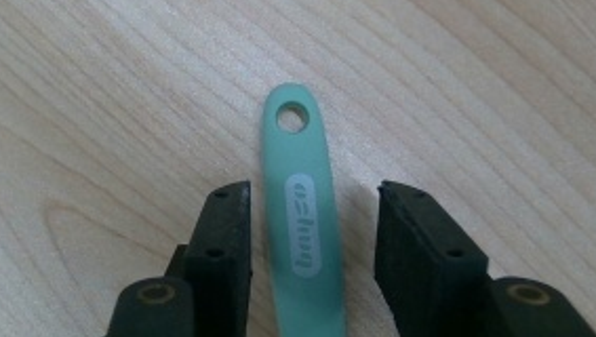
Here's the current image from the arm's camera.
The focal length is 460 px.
[request] Tell me how far into the scene the teal handle seen at (304,243) sits, measured from the camera.
[reply] 11.1cm
[request] At what distance from the camera does the spot at (257,53) appear?
[reply] 11.9cm
[request] Camera distance of the spot at (529,245)?
[reply] 12.1cm
[request] Report the depth value at the spot at (378,203).
[reply] 11.9cm
[request] Next, the distance between the teal handle seen at (304,243) and the spot at (45,24).
[reply] 8.6cm
[request] Camera distance of the spot at (135,253)?
[reply] 11.3cm
[request] Estimate depth: the spot at (68,190).
[reply] 11.3cm
